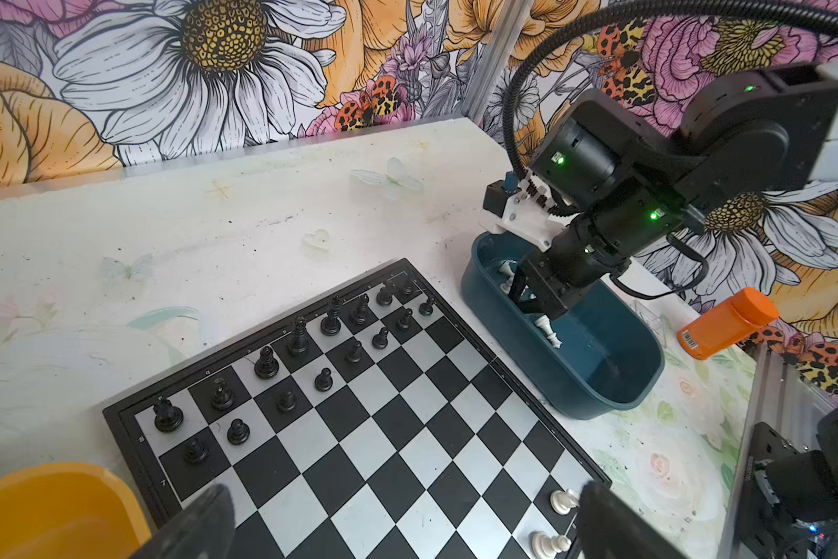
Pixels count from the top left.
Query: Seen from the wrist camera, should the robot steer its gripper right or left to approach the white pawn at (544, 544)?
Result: Right.
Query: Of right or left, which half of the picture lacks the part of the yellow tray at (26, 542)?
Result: Right.
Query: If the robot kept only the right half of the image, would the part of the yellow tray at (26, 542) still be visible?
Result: No.
